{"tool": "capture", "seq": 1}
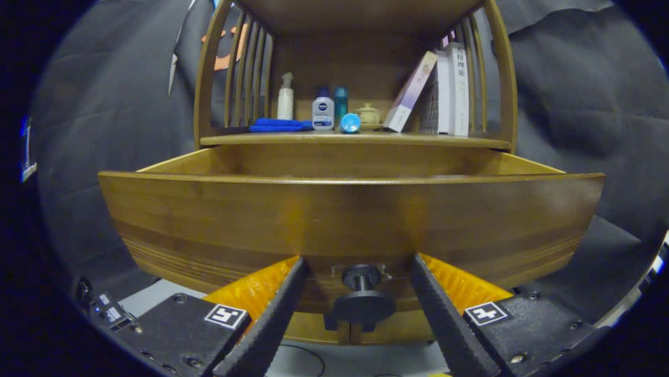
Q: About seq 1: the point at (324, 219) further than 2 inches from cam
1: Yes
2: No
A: 1
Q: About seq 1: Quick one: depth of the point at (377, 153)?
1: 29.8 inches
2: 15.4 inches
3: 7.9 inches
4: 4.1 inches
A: 2
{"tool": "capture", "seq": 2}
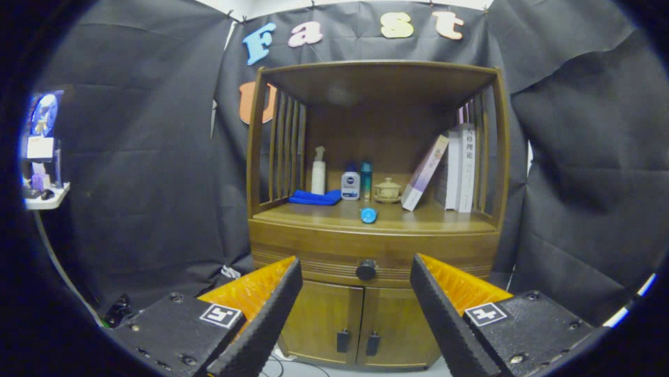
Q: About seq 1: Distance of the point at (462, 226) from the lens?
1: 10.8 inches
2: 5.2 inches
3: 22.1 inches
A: 2
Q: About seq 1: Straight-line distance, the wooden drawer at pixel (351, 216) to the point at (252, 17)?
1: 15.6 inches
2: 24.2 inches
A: 2
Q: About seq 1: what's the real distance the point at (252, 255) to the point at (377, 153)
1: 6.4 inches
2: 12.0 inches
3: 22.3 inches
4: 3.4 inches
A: 2
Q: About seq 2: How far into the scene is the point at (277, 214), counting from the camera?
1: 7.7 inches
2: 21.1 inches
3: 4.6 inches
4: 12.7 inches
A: 2
